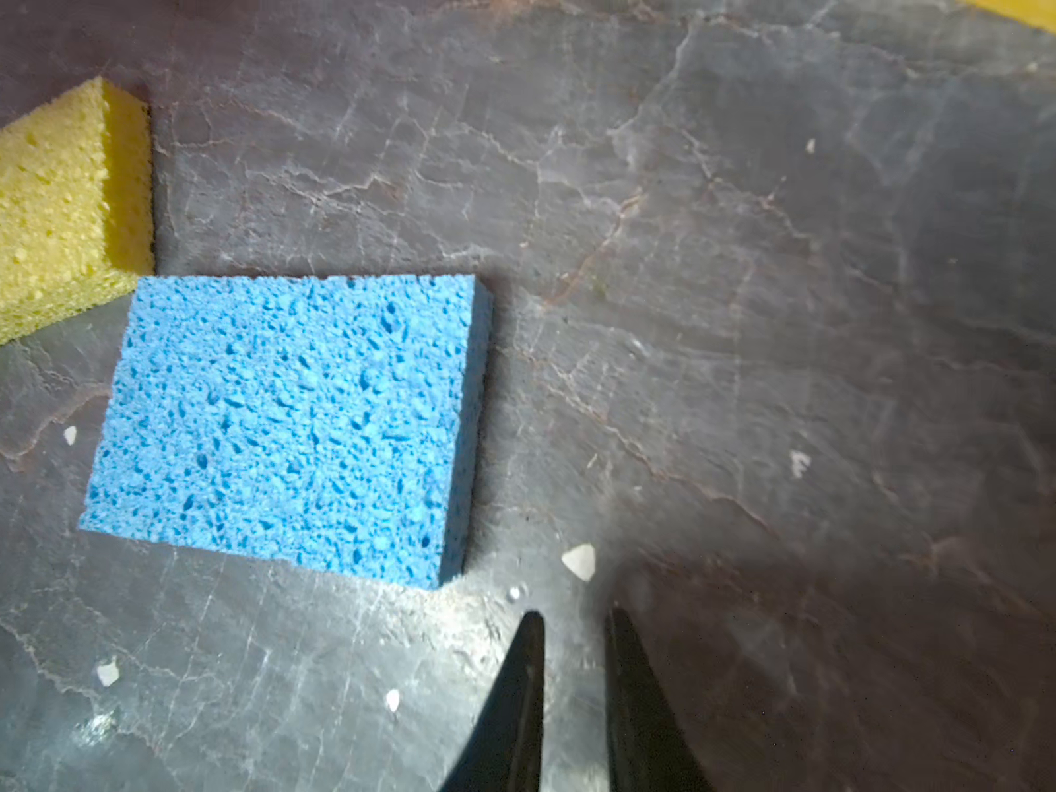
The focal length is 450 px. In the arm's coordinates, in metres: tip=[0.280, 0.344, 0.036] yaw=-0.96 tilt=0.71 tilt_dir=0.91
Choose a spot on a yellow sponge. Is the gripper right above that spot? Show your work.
Yellow sponge: at (44, 191)
Where the gripper would land: (580, 612)
Offset right in the picture ~ -0.195 m
Offset up in the picture ~ 0.129 m
Picture right, in the arm's axes = (cos(yaw), sin(yaw)) = (cos(-0.96), sin(-0.96)) = (0.574, -0.819)
Picture up, in the arm's axes = (-sin(yaw), cos(yaw)) = (0.819, 0.574)
Move = offset right * picture right + offset up * picture up = -0.195 * (0.574, -0.819) + 0.129 * (0.819, 0.574) = (-0.006, 0.234) m
Target = tip + move = (0.280, 0.344) + (-0.006, 0.234) = (0.274, 0.578) m
Length of the move = sqrt((-0.006)**2 + 0.234**2) = 0.234 m
Lined up (within 0.02 m)? 0.234 >= 0.02, so no
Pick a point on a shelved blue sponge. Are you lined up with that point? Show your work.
Shelved blue sponge: at (291, 424)
Where the gripper would land: (580, 612)
Offset right in the picture ~ -0.078 m
Offset up in the picture ~ 0.046 m
Picture right, in the arm's axes = (cos(yaw), sin(yaw)) = (cos(-0.96), sin(-0.96)) = (0.574, -0.819)
Picture up, in the arm's axes = (-sin(yaw), cos(yaw)) = (0.819, 0.574)
Move = offset right * picture right + offset up * picture up = -0.078 * (0.574, -0.819) + 0.046 * (0.819, 0.574) = (-0.007, 0.090) m
Target = tip + move = (0.280, 0.344) + (-0.007, 0.090) = (0.273, 0.434) m
Length of the move = sqrt((-0.007)**2 + 0.090**2) = 0.090 m
Lined up (within 0.02 m)? 0.090 >= 0.02, so no
